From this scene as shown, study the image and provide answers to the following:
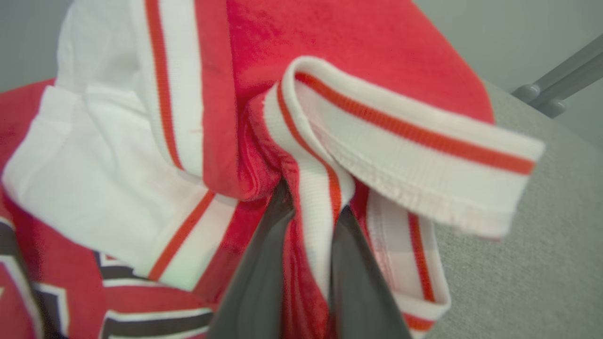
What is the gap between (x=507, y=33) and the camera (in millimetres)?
391

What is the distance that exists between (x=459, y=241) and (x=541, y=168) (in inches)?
4.94

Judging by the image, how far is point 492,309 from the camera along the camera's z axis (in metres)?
0.131

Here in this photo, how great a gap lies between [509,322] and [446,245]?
2.18 inches

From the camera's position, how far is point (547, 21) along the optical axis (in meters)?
0.350

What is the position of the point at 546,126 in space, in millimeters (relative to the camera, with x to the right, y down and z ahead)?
(251, -37, 225)

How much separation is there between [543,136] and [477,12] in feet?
0.996

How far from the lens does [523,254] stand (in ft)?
0.492

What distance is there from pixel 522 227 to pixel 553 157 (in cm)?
10.5

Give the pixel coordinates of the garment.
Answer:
[358, 60]

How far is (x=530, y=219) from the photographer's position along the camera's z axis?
16.4 centimetres

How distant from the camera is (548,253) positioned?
0.153 m

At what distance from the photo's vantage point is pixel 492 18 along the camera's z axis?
38.6 cm

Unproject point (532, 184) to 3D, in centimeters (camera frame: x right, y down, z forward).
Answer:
(18.9, 1.8, 18.0)

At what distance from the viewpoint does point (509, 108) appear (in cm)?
22.5
